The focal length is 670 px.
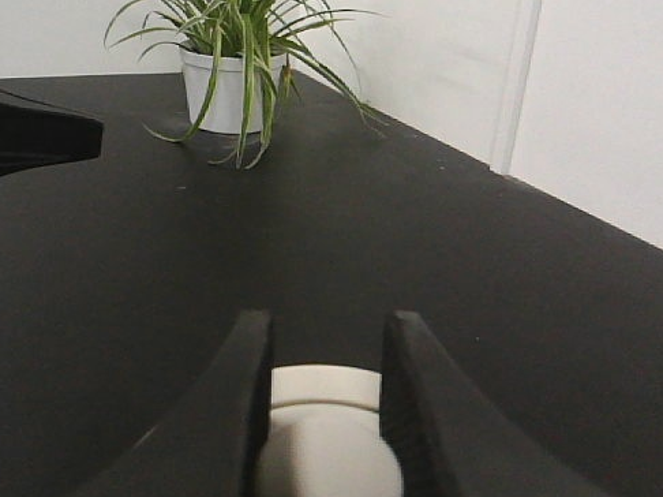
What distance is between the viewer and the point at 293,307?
666mm

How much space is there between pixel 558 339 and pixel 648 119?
0.338 m

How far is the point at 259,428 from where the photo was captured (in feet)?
0.306

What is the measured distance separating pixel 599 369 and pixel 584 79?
43.5 cm

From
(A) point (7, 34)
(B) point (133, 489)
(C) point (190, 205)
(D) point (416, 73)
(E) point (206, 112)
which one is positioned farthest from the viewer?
(A) point (7, 34)

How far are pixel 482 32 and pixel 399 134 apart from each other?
233mm

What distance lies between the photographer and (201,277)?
69.9 centimetres

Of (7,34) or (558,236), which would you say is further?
(7,34)

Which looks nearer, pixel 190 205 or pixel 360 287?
pixel 360 287

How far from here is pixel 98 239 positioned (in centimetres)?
75.2

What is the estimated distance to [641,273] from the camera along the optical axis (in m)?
0.812

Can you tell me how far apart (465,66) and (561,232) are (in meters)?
0.358

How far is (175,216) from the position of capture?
0.821 meters

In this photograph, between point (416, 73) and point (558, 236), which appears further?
point (416, 73)

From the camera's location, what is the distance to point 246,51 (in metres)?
0.986

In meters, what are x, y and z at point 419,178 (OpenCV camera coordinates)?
(0.134, -0.107, 1.023)

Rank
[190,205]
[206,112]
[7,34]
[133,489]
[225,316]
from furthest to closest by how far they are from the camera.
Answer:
1. [7,34]
2. [206,112]
3. [190,205]
4. [225,316]
5. [133,489]

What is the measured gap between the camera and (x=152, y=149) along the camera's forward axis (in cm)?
102.2

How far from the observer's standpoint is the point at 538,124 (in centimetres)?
97.9

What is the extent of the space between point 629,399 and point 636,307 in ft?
0.575

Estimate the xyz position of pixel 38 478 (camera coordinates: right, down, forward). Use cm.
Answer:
(-19.0, 14.8, 45.3)

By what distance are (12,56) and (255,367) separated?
4.770ft

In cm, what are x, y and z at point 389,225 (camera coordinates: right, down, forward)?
(7.5, -2.9, 86.5)
